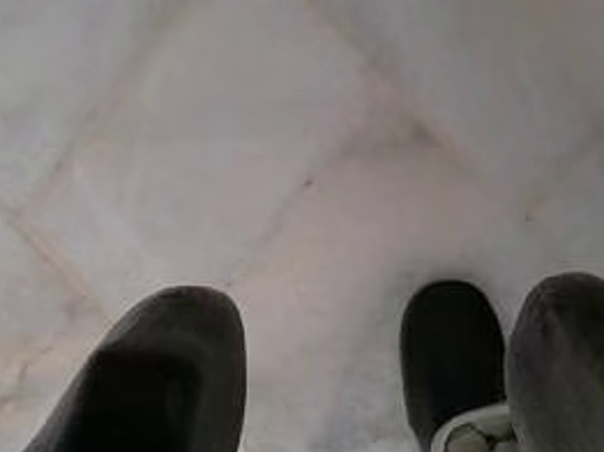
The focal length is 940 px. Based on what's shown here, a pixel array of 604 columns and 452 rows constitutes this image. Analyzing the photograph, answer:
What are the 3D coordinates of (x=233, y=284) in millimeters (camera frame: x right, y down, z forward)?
(-49, 42, 669)

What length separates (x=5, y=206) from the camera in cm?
68.7

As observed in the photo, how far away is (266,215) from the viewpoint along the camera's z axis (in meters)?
0.671

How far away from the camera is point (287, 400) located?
2.171ft

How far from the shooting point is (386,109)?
671 millimetres

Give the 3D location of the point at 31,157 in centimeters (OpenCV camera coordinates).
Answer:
(-19.7, -4.9, 68.8)

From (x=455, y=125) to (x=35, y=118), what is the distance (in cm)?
30.2

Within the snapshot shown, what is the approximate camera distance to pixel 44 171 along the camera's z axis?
68.6 cm

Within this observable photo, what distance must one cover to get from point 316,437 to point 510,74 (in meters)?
0.288

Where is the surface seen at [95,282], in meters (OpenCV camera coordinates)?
(-0.148, 0.041, 0.678)

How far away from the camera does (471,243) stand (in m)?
0.661

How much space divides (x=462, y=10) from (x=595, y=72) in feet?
0.339

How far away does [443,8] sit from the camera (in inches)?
26.50

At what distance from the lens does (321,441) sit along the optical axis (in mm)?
658

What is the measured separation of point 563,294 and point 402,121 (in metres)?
0.581

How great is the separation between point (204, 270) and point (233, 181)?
0.067 metres

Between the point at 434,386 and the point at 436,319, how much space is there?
0.161ft

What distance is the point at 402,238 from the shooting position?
2.178ft
